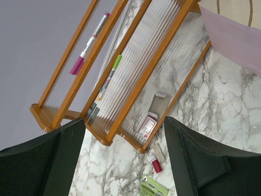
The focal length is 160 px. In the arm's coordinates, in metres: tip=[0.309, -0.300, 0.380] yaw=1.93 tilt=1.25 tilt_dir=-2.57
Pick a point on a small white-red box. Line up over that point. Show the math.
Small white-red box: at (147, 126)
Where the gripper would land: (198, 141)
Gap right in the image ~ -0.142 m
Gap up in the image ~ 0.052 m
Image right, in the arm's axes = (cos(yaw), sin(yaw)) = (cos(1.93), sin(1.93)) = (-0.352, 0.936)
Image up, in the arm's axes = (-sin(yaw), cos(yaw)) = (-0.936, -0.352)
Move = gap right * image right + gap up * image up = -0.142 * (-0.352, 0.936) + 0.052 * (-0.936, -0.352) = (0.001, -0.151) m
New position = tip + move = (0.309, -0.300) + (0.001, -0.151) = (0.310, -0.451) m
Length of the move = sqrt(0.001**2 + (-0.151)**2) = 0.151 m
Lined up before moving (within 0.02 m)? 0.151 >= 0.02, so no
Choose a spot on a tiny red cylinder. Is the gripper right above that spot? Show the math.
Tiny red cylinder: at (155, 164)
Where the gripper would land: (198, 141)
Gap right in the image ~ -0.127 m
Gap up in the image ~ -0.063 m
Image right, in the arm's axes = (cos(yaw), sin(yaw)) = (cos(1.93), sin(1.93)) = (-0.352, 0.936)
Image up, in the arm's axes = (-sin(yaw), cos(yaw)) = (-0.936, -0.352)
Move = gap right * image right + gap up * image up = -0.127 * (-0.352, 0.936) + (-0.063) * (-0.936, -0.352) = (0.104, -0.097) m
New position = tip + move = (0.309, -0.300) + (0.104, -0.097) = (0.413, -0.397) m
Length of the move = sqrt(0.104**2 + (-0.097)**2) = 0.142 m
Lined up (within 0.02 m)? 0.142 >= 0.02, so no
